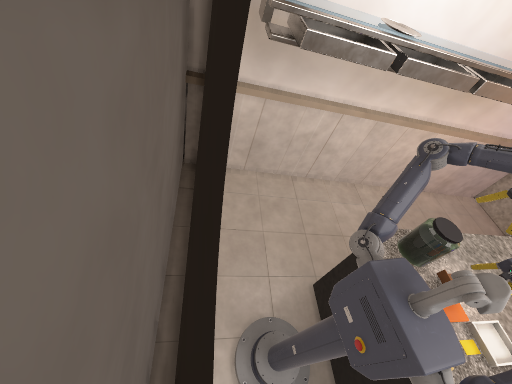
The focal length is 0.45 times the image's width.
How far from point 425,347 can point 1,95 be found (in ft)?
3.027

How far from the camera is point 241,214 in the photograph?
2449mm

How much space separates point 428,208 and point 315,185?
1.672 metres

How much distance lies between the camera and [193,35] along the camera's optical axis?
5.922ft

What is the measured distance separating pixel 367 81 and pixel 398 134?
79.1cm

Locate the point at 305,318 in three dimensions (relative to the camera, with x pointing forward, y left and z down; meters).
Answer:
(1.961, -0.401, 1.024)

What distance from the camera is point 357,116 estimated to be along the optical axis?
238.4cm

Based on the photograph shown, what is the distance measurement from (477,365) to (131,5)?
1.831 meters

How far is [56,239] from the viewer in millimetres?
281

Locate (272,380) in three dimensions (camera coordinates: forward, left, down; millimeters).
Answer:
(1529, -104, 1190)

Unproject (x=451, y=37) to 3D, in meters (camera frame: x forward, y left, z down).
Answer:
(1.973, -1.592, -1.258)

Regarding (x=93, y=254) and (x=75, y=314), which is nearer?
(x=75, y=314)

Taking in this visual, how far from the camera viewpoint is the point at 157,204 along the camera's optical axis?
1.076 metres

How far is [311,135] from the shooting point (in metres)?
2.550

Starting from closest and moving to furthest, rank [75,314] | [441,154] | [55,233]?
[55,233] < [75,314] < [441,154]

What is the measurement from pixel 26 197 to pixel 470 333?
1768 millimetres

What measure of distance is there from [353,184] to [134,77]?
3.117 metres

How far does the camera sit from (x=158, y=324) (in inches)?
66.16

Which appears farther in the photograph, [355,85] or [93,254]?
[355,85]

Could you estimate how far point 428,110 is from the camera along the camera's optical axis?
8.235 feet

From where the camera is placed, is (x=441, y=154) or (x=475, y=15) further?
(x=475, y=15)

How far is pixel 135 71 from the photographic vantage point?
533mm

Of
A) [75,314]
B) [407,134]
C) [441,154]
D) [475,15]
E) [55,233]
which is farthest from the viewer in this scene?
[407,134]
